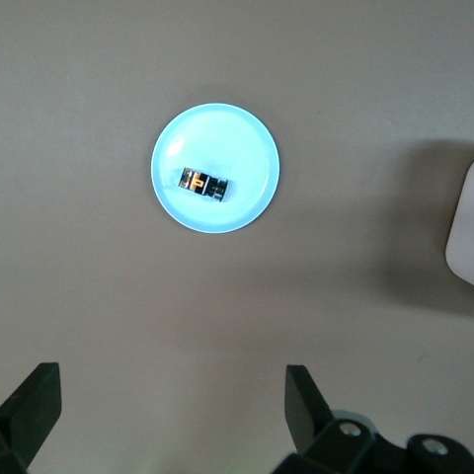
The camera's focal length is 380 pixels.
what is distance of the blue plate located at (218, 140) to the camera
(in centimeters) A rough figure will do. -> Looking through the camera, the blue plate located at (218, 140) is about 56 centimeters away.
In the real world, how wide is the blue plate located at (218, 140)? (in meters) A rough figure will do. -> The real-world width of the blue plate located at (218, 140) is close to 0.19 meters.
